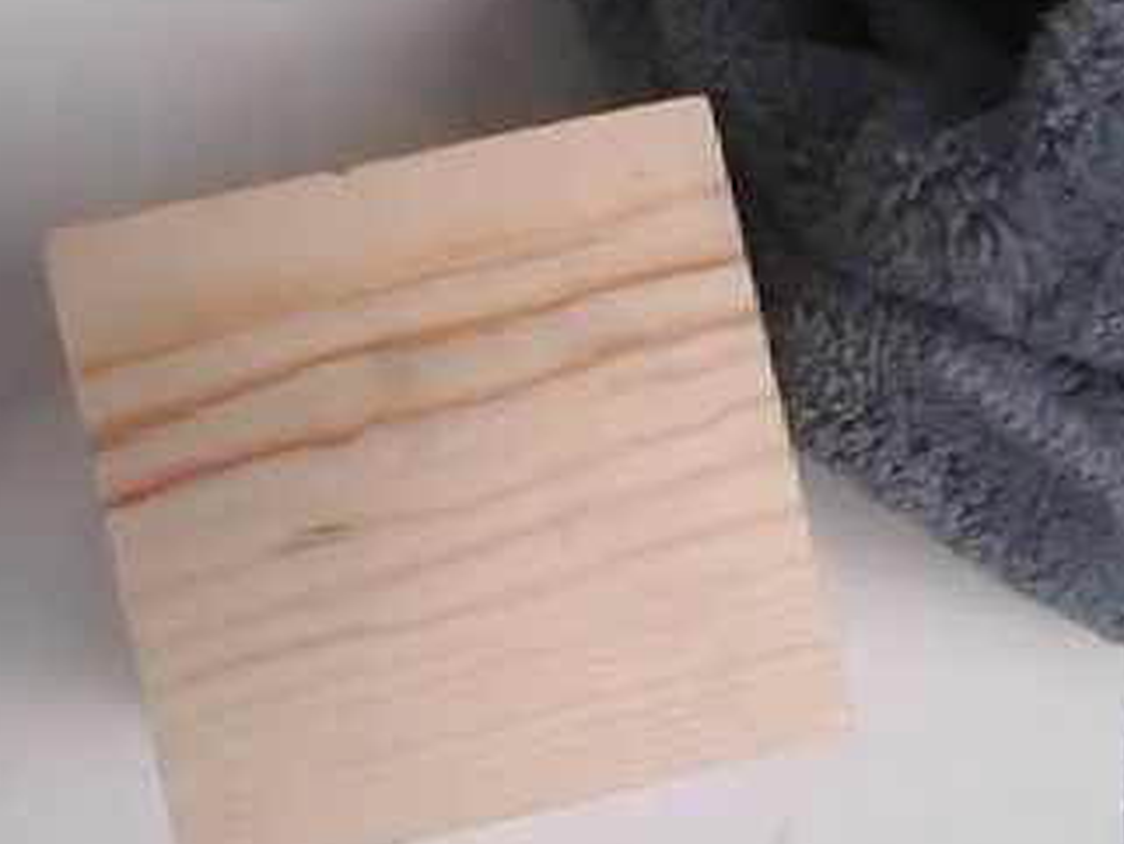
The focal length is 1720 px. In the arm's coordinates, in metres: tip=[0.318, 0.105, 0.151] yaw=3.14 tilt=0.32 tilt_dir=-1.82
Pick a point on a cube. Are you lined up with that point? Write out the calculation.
Cube: at (442, 485)
Going straight down, the gripper lands at: (367, 571)
Error right in the image ≈ 0.009 m
Error up in the image ≈ 0.010 m
Image right, in the arm's axes = (cos(yaw), sin(yaw)) = (cos(3.14), sin(3.14)) = (-1.000, 0.002)
Image up, in the arm's axes = (-sin(yaw), cos(yaw)) = (-0.002, -1.000)
Move = error right × image right + error up × image up = 0.009 × (-1.000, 0.002) + 0.010 × (-0.002, -1.000) = (-0.009, -0.010) m
Target = tip + move = (0.318, 0.105) + (-0.009, -0.010) = (0.309, 0.095) m
Distance to move = √((-0.009)² + (-0.010)²) = 0.013 m
Lined up (within 0.02 m)? 0.013 < 0.02, so yes
